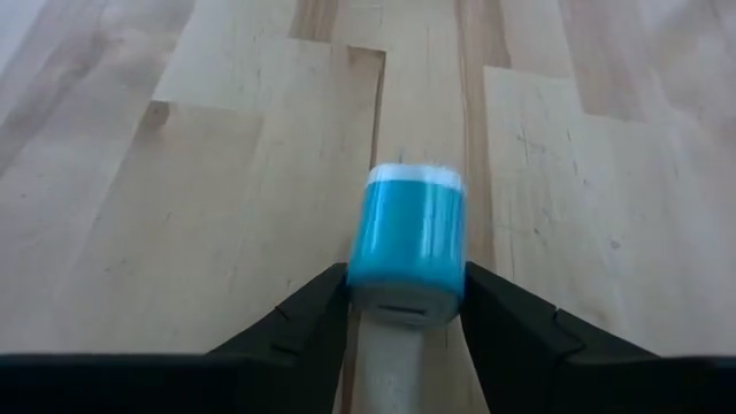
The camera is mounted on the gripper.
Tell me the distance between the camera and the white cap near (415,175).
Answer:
9.7 cm.
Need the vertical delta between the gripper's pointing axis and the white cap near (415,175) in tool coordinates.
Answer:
Up by 3.1 cm.
